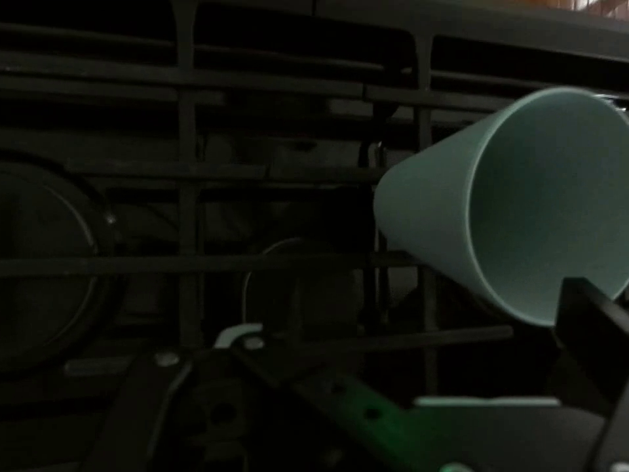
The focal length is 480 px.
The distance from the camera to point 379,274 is 13.1 inches.
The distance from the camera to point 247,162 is 13.0 inches.
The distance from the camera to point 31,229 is 11.1 inches.
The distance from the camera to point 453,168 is 7.4 inches.
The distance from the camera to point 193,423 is 4.5 inches.
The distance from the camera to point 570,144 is 8.2 inches.
